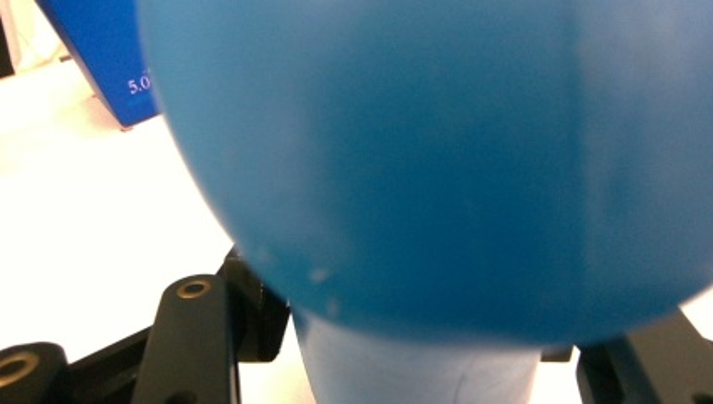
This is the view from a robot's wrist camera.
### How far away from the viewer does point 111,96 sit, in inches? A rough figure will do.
12 in

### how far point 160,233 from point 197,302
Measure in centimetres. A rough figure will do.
17 cm

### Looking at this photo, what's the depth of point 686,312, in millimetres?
161 mm

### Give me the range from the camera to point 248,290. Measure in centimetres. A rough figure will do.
9 cm

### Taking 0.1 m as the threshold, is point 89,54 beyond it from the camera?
Yes

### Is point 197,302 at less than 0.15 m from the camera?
Yes

